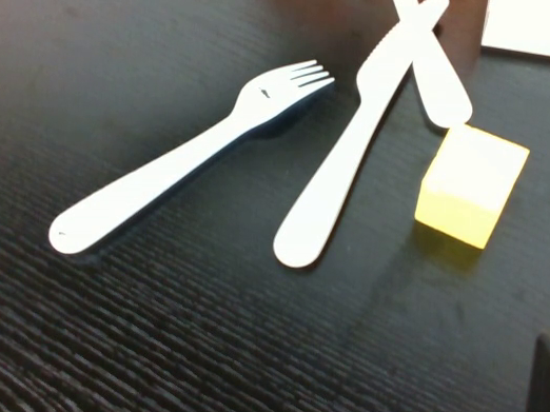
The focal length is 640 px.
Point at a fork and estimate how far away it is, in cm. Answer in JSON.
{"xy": [268, 96], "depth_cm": 31.5}
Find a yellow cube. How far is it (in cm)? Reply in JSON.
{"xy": [476, 168], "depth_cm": 26.7}
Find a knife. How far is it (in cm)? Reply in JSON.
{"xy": [302, 234], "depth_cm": 29.0}
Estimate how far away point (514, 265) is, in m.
0.285
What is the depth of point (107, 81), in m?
0.330
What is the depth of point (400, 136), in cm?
31.6
